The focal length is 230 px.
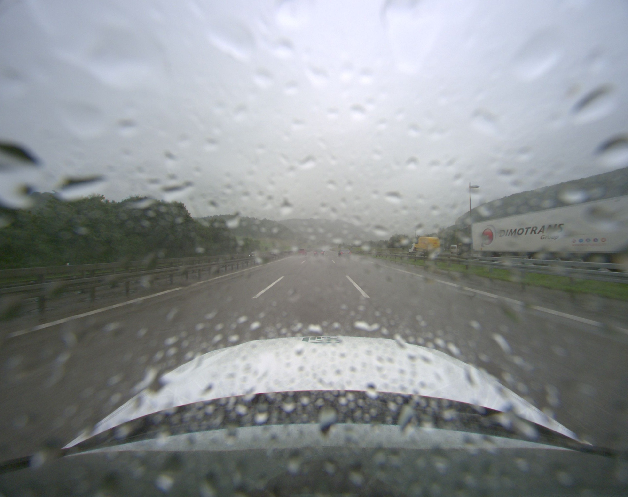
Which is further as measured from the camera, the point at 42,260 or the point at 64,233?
the point at 64,233

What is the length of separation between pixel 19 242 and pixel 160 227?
18920 millimetres

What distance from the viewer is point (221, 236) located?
72.8 metres

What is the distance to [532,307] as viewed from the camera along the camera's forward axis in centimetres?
571

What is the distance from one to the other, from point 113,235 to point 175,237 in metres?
11.7

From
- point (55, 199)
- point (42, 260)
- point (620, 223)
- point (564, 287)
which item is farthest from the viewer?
point (55, 199)

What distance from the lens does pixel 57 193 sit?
98.9ft

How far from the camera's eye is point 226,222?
2919 inches

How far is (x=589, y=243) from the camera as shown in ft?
44.9

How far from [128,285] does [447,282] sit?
12.8 metres

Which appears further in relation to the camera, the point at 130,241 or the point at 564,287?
the point at 130,241

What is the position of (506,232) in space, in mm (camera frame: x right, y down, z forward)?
(15864, -1206, 19808)

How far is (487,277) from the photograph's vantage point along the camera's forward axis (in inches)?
454

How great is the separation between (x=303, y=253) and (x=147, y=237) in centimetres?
2764

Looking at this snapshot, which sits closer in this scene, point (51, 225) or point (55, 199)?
point (51, 225)

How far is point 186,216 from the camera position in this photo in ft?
170

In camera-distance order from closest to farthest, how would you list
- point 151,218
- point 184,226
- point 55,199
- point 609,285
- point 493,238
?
1. point 609,285
2. point 493,238
3. point 55,199
4. point 151,218
5. point 184,226

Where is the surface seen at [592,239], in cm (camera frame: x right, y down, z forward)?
(1574, -42, 1347)

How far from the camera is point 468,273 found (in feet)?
43.3

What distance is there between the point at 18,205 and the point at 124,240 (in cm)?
1090

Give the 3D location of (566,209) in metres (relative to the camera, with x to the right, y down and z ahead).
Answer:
(15.83, -2.37, 14.99)

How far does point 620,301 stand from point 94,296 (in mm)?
15547

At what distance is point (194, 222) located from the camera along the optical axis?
5144 centimetres
